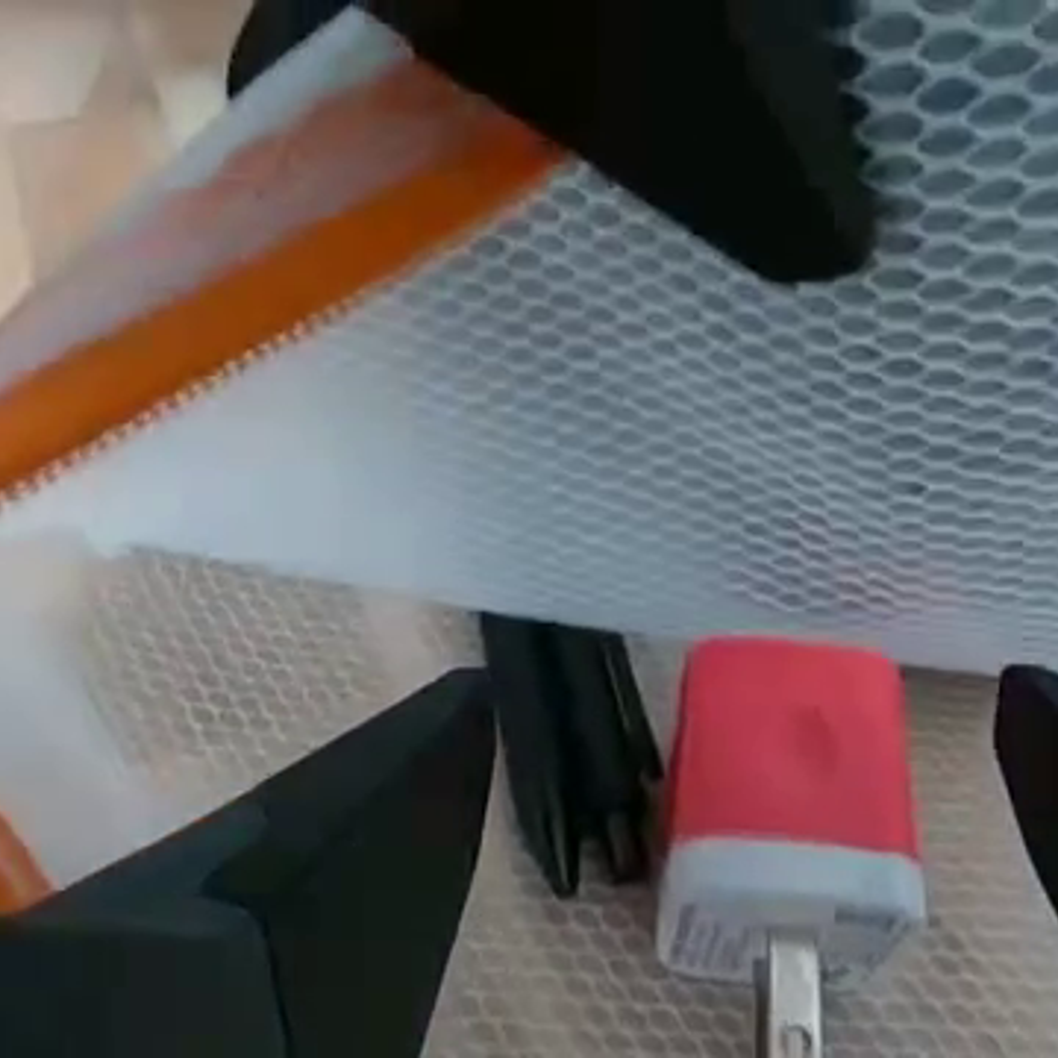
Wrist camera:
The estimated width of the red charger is 0.031m.
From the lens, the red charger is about 0.117m away.
